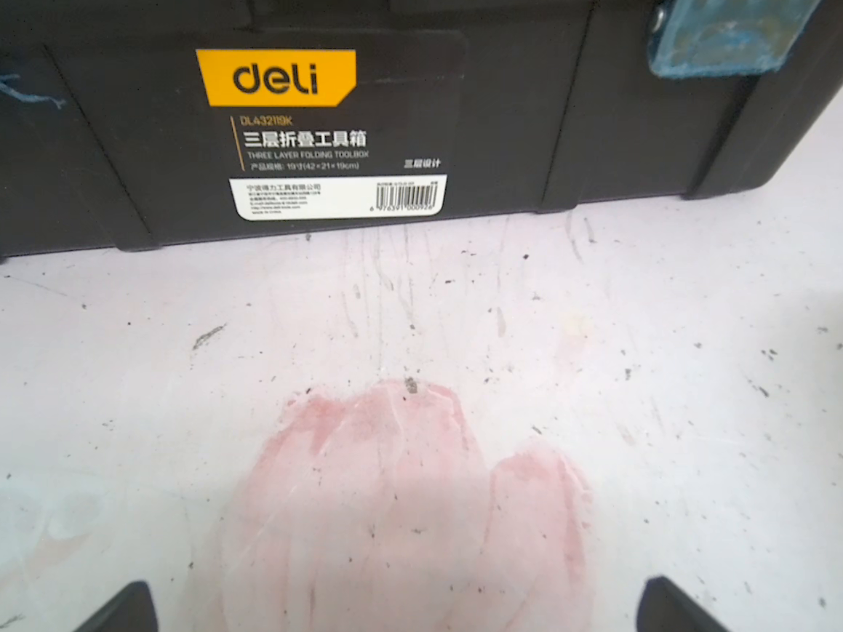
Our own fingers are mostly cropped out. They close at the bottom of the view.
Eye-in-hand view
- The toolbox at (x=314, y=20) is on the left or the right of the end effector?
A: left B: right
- A: left
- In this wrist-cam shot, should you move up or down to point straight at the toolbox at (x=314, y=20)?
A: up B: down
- A: up
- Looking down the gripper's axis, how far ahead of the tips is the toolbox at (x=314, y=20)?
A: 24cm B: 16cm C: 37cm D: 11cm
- D: 11cm
